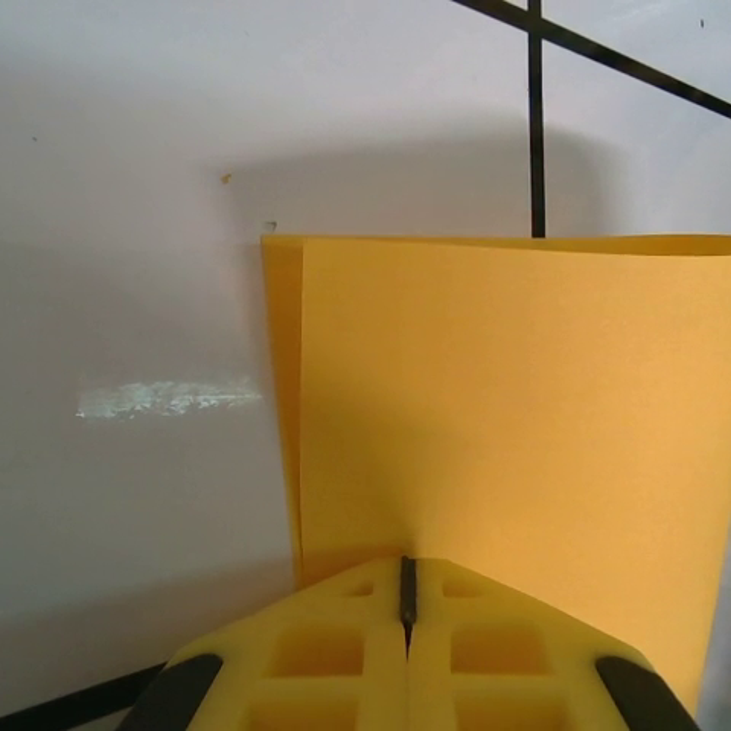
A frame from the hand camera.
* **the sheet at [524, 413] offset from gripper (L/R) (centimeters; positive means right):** 2
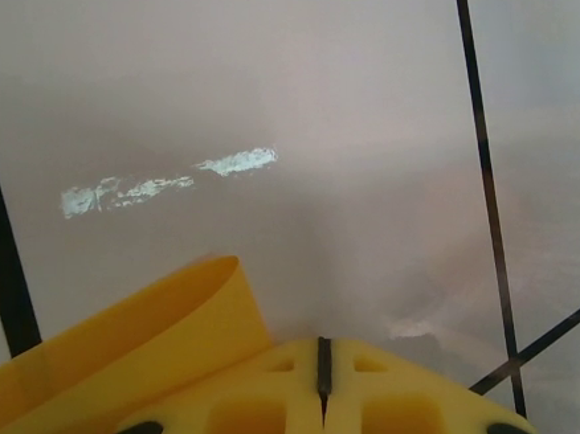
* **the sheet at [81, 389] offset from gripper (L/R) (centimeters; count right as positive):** -3
